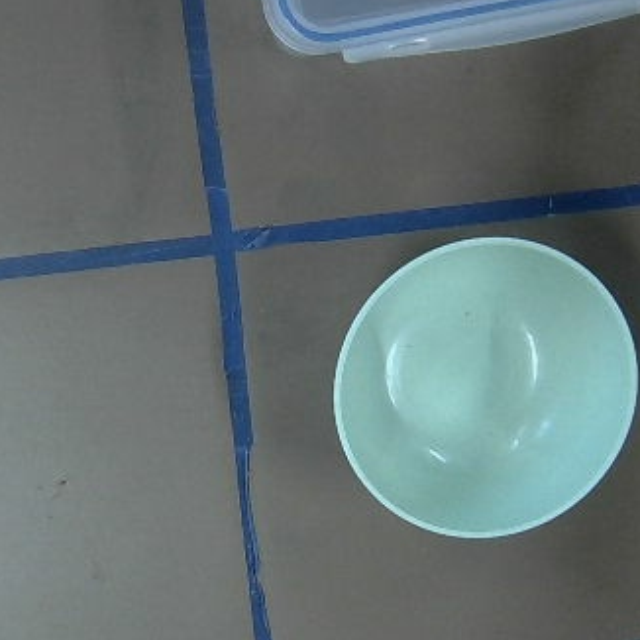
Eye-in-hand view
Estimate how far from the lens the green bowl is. 45.3 cm
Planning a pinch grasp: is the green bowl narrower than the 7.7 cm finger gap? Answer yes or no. no
